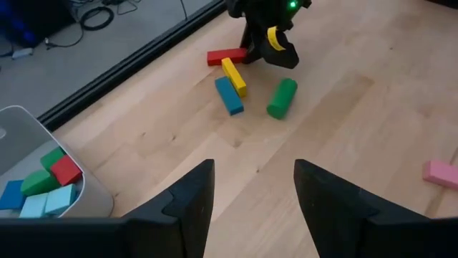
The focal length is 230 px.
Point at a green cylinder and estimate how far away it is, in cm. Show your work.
Position in the image: (282, 99)
Opposite edges: (273, 117), (291, 80)
Span in the image = √((291 − 273)² + (117 − 80)²) = 41 px
Physical span ≈ 6.7 cm
Distance from the camera = focal length × physical span / span in the image = 230 × 6.7 / 41 = 37.6 cm
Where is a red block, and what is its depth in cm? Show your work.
Position in the image: (66, 170)
Opposite edges: (57, 178), (75, 164)
Span in the image = √((75 − 57)² + (178 − 164)²) = 23 px
Physical span ≈ 2.9 cm
Distance from the camera = focal length × physical span / span in the image = 230 × 2.9 / 23 = 29.0 cm
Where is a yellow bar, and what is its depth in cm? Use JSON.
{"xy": [231, 72], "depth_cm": 39.4}
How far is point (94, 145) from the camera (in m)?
0.363
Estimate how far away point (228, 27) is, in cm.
49.3
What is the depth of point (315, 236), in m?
0.082
